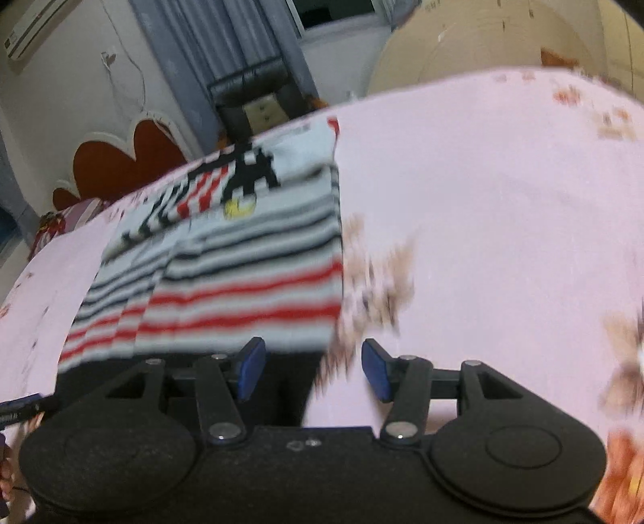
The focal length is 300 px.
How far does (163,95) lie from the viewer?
1.445 meters

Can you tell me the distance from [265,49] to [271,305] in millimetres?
1615

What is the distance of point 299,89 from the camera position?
4.512 feet

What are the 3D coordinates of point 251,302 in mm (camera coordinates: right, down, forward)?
(-55, 23, 255)

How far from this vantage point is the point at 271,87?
130.9 cm

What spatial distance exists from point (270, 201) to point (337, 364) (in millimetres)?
237

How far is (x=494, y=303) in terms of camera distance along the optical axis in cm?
18.2

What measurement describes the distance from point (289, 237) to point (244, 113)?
53.06 inches

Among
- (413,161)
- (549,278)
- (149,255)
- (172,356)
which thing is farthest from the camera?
(149,255)

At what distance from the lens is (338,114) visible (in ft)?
1.780

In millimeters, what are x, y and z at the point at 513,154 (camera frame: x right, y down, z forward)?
(243, -148, 288)

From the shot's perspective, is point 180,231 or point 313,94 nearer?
point 180,231

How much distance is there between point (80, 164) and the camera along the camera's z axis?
5.258 feet

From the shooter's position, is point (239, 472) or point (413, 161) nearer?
point (239, 472)

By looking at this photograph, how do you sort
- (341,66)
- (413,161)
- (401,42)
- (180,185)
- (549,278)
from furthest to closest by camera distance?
1. (341,66)
2. (401,42)
3. (180,185)
4. (413,161)
5. (549,278)

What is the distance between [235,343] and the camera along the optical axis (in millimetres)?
229

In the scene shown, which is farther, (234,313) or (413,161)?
(413,161)

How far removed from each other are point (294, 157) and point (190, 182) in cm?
23.1

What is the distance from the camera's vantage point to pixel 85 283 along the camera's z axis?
44.0 cm

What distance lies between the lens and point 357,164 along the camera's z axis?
38.1 centimetres

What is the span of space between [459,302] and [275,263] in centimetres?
16.4

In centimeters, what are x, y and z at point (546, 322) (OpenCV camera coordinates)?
(15.4, 3.1, 15.5)

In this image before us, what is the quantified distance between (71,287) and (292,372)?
54.7 cm
